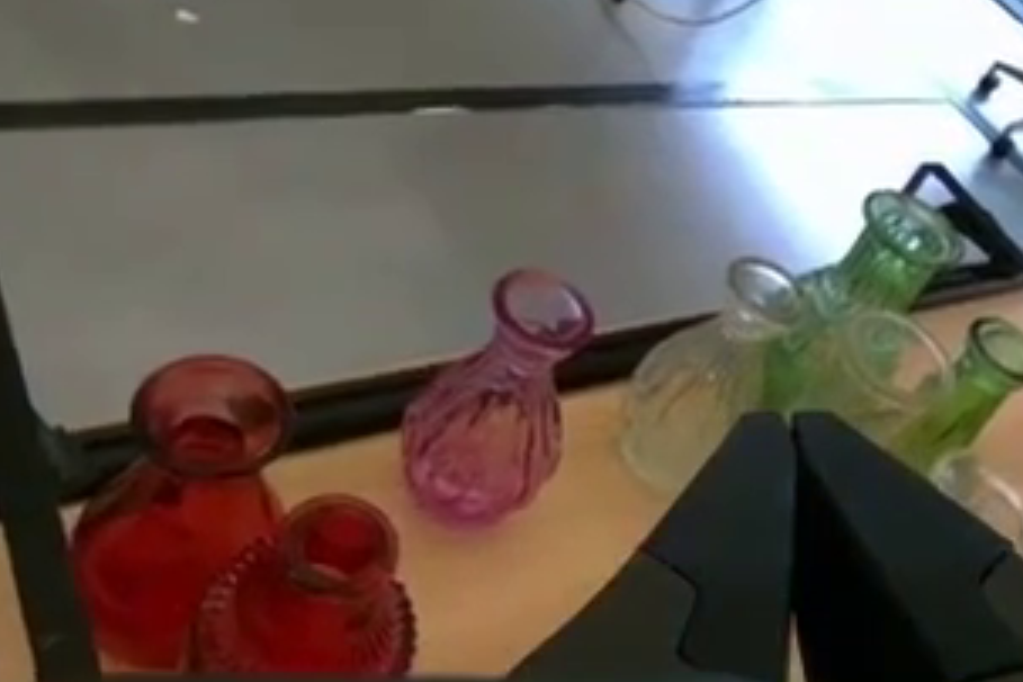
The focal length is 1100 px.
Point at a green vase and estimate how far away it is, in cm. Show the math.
Location: (906, 248)
Opposite edges: (764, 387), (929, 210)
Size in pixels = √((929 - 764)² + (387 - 210)²) = 242 px
Real size ≈ 11.1 cm
Depth = focal length × real size / size in pixels = 1100 × 11.1 / 242 = 50.5 cm
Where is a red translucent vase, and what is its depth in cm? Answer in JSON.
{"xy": [184, 508], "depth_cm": 31.6}
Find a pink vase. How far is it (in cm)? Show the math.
Location: (484, 416)
Opposite edges: (451, 365), (558, 442)
Size in pixels = √((558 - 451)² + (442 - 365)²) = 132 px
Real size ≈ 5.0 cm
Depth = focal length × real size / size in pixels = 1100 × 5.0 / 132 = 41.7 cm
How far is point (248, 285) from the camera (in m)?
1.598
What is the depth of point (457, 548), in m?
0.428
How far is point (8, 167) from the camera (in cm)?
157.4
